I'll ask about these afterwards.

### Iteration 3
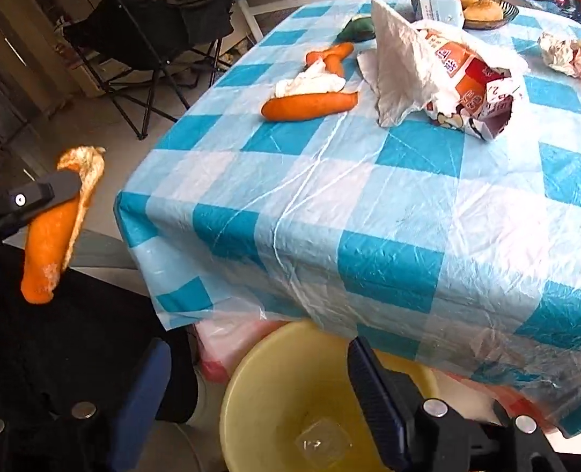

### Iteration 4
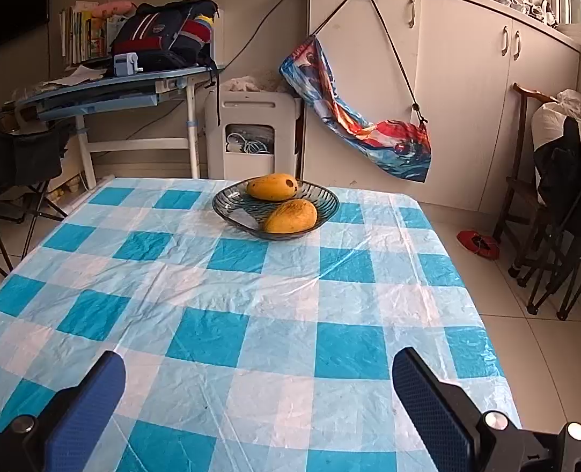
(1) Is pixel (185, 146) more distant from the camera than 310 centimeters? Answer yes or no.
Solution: no
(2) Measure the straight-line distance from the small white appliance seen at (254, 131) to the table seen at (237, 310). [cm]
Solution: 107.8 centimeters
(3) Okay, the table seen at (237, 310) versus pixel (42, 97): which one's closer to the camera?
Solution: the table seen at (237, 310)
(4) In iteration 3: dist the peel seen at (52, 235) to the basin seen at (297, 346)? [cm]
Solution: 28.0 centimeters
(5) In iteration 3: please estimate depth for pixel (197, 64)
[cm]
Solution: 151.5 centimeters
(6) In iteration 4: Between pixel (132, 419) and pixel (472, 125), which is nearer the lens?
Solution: pixel (132, 419)
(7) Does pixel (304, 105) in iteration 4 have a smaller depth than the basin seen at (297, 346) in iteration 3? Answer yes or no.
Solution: no
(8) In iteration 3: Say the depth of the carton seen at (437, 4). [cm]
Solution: 26.0 centimeters
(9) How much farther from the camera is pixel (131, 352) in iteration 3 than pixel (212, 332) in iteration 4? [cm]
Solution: 9.2 centimeters
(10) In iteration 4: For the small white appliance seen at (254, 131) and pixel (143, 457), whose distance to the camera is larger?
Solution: the small white appliance seen at (254, 131)
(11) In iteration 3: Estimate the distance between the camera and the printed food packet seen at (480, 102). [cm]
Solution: 17.9 centimeters
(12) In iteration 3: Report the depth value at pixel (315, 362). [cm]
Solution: 39.2 centimeters
